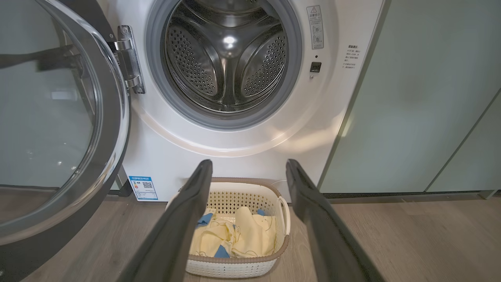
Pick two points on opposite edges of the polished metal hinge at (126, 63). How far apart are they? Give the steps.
True size ≈ 12.0 cm
Edge pixels: (118, 26), (132, 88)
Size in the image = √((132 − 118)² + (88 − 26)²) = 64 px
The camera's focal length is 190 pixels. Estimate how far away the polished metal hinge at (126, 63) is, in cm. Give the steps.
Depth = focal length × true size / size in the image = 190 × 12.0 / 64 = 35.6 cm
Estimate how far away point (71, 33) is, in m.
0.227
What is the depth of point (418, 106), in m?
0.476
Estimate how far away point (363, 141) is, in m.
0.531
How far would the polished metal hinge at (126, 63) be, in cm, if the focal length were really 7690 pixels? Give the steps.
Depth = focal length × true size / size in the image = 7690 × 12.0 / 64 = 1441.9 cm
